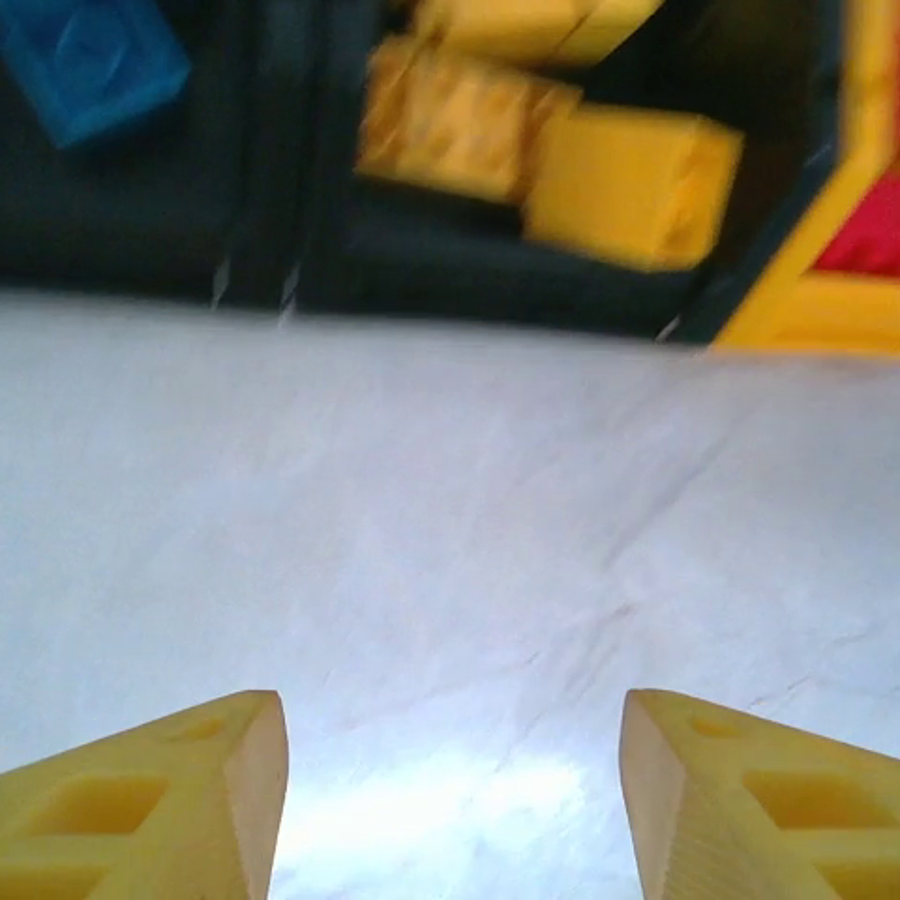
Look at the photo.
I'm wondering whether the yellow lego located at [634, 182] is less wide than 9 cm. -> yes
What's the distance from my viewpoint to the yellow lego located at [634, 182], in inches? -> It's about 7.0 in away.
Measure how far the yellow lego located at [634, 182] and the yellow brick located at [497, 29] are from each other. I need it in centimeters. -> Around 5.7 cm, point to point.
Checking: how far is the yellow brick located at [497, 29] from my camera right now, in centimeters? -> About 19.0 cm from the camera.
